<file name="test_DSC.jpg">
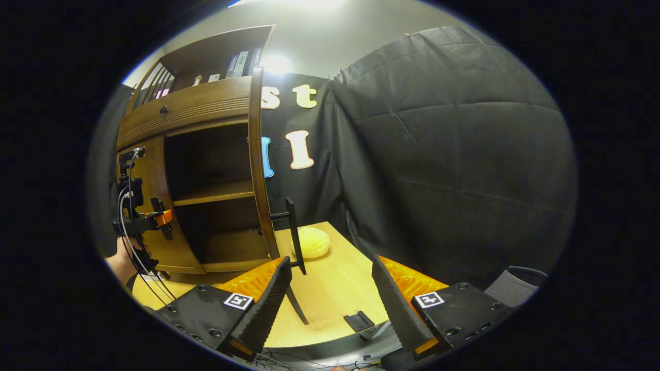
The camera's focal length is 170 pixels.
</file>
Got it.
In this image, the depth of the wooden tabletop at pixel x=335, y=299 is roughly 424 millimetres.
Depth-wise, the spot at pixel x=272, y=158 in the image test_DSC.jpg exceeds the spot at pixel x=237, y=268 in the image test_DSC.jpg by 610 millimetres.
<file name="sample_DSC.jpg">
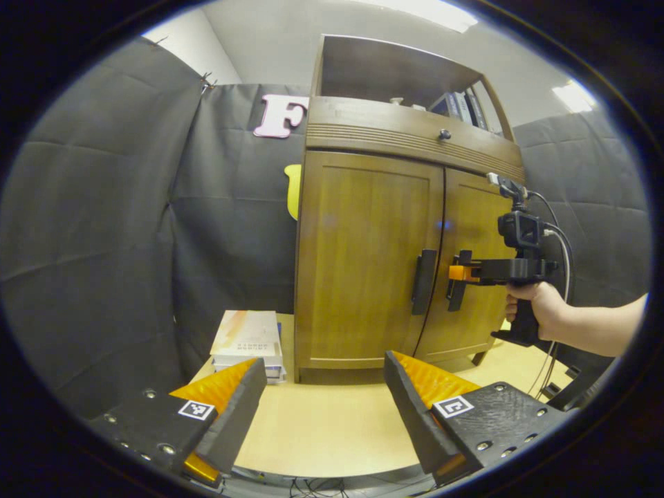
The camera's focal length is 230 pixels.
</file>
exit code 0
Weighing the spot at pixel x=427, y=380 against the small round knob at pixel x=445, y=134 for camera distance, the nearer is the spot at pixel x=427, y=380.
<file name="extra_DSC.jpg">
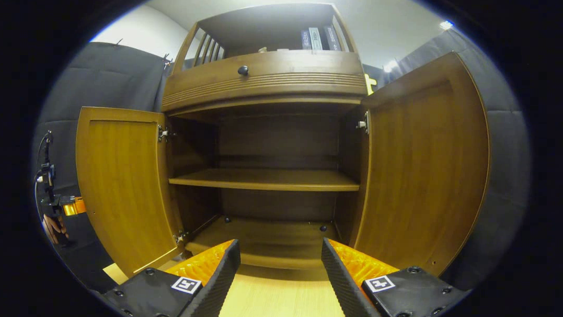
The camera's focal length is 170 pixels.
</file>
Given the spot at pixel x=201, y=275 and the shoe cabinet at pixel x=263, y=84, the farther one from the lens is the shoe cabinet at pixel x=263, y=84.
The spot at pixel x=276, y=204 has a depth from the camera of 750 millimetres.
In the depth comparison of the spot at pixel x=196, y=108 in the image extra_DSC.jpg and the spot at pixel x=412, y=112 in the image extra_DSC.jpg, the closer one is the spot at pixel x=412, y=112 in the image extra_DSC.jpg.
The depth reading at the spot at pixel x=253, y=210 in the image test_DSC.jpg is 776 millimetres.
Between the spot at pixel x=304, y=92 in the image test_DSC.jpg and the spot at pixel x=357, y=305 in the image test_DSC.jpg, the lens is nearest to the spot at pixel x=357, y=305 in the image test_DSC.jpg.
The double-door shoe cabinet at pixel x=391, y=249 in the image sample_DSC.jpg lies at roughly 425 millimetres from the camera.
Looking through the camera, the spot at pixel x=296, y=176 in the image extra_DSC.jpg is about 467 millimetres away.
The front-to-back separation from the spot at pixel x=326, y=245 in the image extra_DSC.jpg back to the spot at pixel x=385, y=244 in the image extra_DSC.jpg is 87 millimetres.
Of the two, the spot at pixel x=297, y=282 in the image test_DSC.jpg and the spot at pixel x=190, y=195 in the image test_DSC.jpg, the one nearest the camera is the spot at pixel x=190, y=195 in the image test_DSC.jpg.
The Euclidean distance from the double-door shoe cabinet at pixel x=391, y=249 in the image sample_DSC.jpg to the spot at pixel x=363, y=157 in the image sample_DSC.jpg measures 210 millimetres.
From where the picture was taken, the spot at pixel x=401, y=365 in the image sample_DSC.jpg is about 120 millimetres away.
